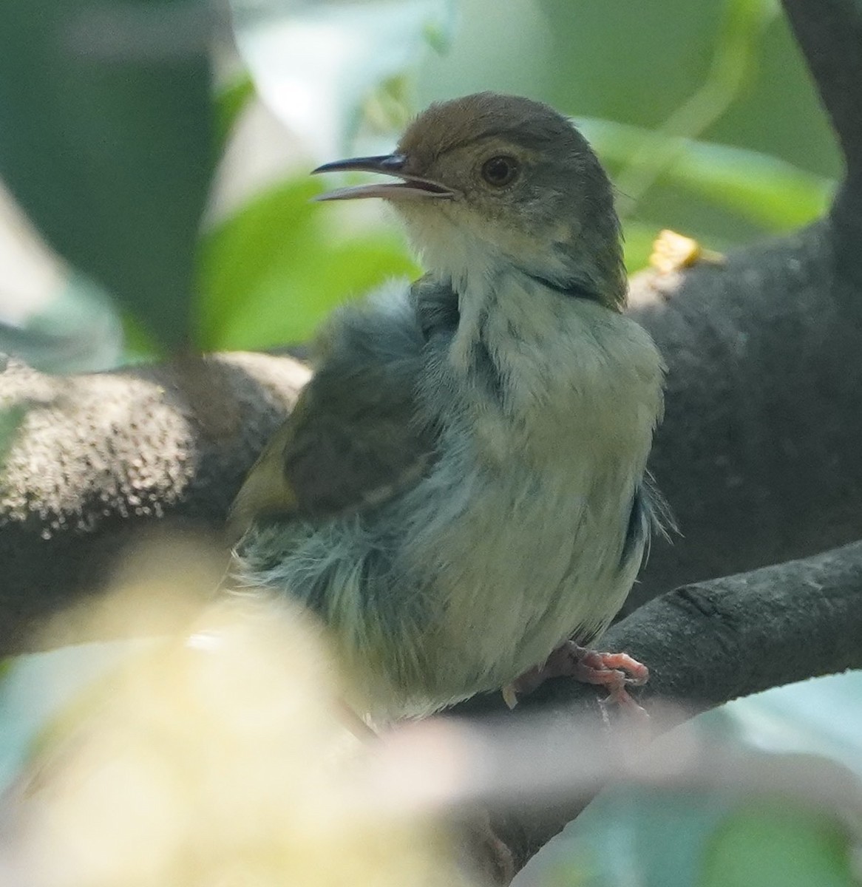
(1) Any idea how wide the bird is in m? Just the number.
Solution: 0.040
